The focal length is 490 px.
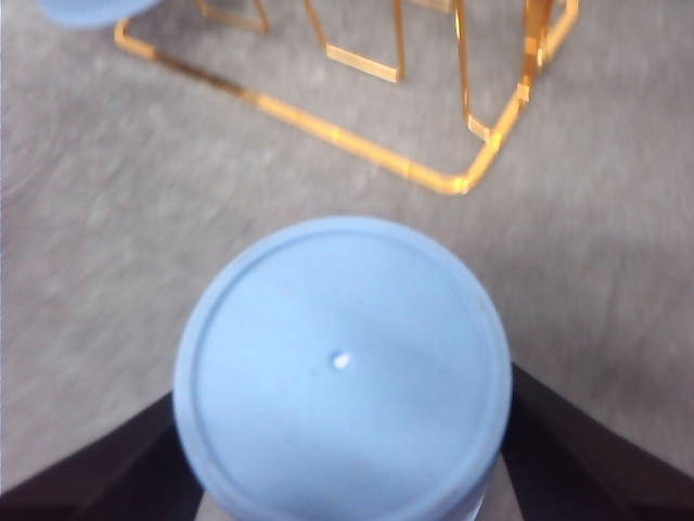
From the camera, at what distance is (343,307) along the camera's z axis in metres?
0.088

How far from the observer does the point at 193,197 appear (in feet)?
0.771

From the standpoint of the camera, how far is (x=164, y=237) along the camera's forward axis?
22.9 centimetres

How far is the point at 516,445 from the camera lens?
0.083 meters

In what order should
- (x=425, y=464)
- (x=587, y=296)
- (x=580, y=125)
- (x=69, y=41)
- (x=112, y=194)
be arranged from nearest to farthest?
(x=425, y=464) → (x=587, y=296) → (x=580, y=125) → (x=112, y=194) → (x=69, y=41)

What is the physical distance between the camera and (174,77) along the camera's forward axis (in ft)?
0.874

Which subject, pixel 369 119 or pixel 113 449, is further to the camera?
pixel 369 119

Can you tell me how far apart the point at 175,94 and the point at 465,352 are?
235mm

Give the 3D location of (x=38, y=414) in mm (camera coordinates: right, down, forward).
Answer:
(-133, 65, 206)

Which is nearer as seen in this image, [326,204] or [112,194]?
[326,204]

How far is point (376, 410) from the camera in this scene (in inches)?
3.17

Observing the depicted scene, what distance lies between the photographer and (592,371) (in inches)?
7.04

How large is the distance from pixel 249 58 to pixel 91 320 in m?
0.154

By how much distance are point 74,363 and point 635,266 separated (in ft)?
0.768

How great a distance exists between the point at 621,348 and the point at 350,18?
20.6 cm

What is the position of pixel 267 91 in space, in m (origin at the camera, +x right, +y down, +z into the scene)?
(-0.046, -0.086, 0.253)

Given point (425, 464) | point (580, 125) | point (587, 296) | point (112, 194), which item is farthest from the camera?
point (112, 194)

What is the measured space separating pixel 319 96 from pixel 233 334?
18.5 cm

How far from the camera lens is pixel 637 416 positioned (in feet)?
0.562

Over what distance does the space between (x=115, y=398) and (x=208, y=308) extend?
0.144m

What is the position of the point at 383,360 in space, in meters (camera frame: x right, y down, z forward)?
(0.005, 0.017, 0.084)

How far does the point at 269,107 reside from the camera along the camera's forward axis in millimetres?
248

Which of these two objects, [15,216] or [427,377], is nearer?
[427,377]
